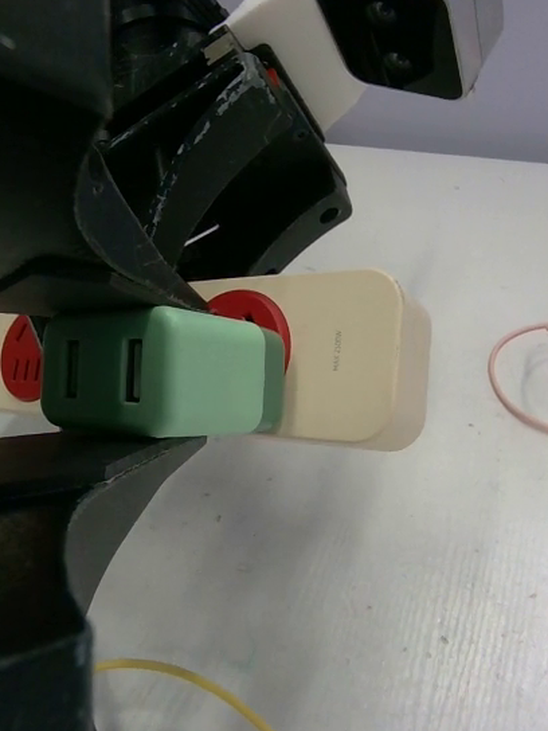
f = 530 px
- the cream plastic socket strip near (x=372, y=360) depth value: 5.0 inches.
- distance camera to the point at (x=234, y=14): 5.9 inches.
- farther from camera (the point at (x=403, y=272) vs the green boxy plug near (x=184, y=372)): The point at (x=403, y=272).
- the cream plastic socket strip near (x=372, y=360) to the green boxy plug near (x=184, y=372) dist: 1.8 inches.
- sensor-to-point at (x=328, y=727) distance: 7.4 inches.
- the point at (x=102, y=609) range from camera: 8.8 inches.
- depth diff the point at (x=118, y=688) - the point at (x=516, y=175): -12.7 inches.
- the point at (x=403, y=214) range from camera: 18.7 inches.
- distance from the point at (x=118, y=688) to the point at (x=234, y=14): 9.3 inches.
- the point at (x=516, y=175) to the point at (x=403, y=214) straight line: 5.5 inches.
